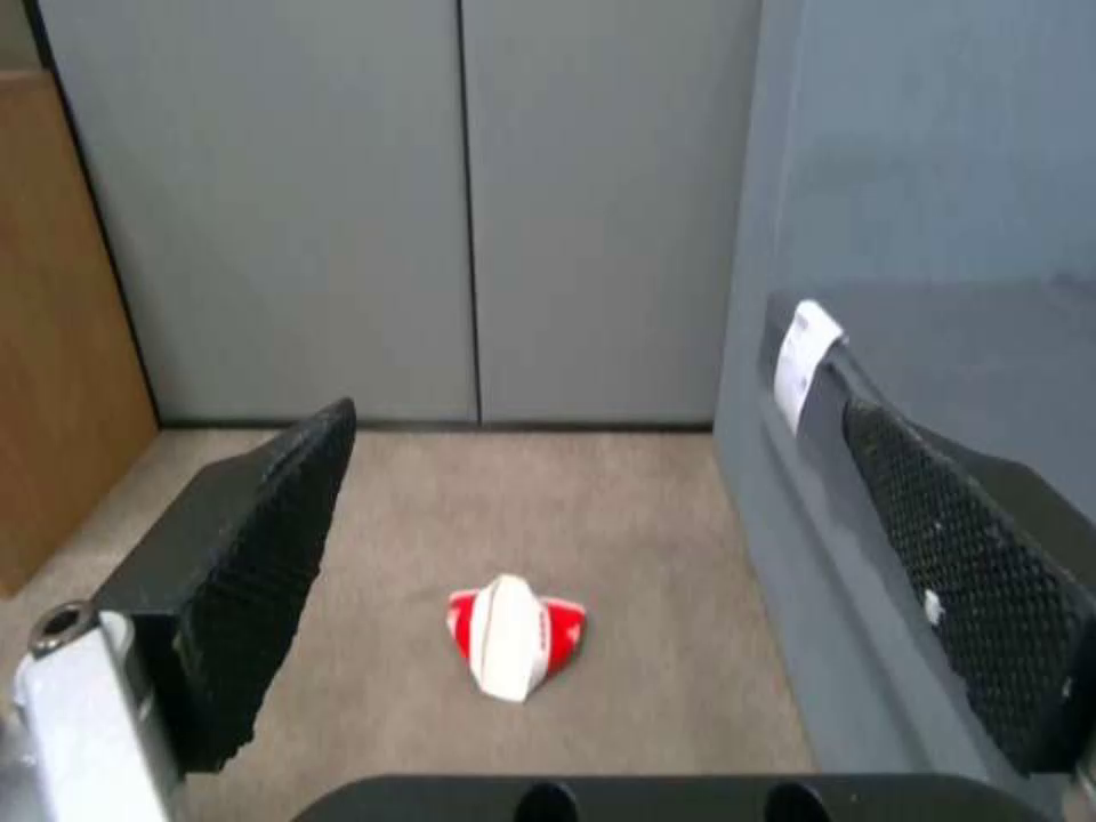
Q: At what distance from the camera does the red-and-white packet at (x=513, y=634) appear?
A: 0.629 meters
